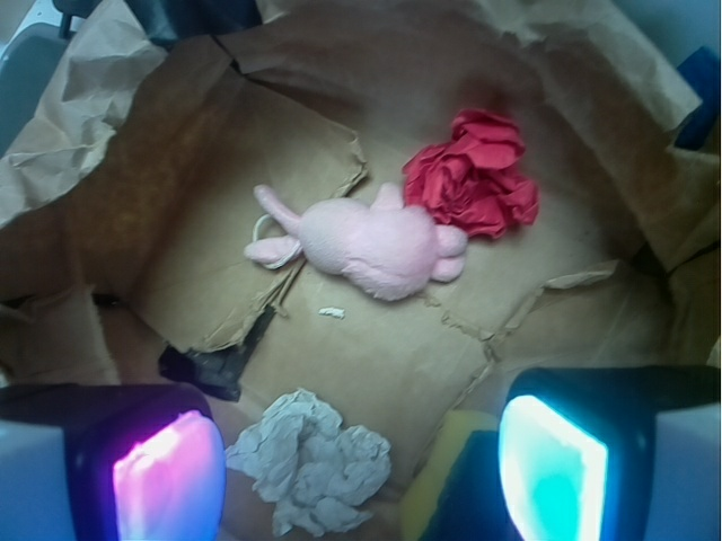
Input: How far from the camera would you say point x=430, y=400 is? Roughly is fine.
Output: That's 186 millimetres.
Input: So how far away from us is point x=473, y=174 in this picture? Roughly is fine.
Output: Looks like 161 millimetres.
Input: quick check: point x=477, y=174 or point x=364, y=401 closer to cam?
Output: The nearer one is point x=477, y=174.
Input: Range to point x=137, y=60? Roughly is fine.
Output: 113 millimetres or so.
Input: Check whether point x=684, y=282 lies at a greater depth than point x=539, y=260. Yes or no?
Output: no
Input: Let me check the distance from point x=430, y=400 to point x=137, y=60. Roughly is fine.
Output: 187 millimetres
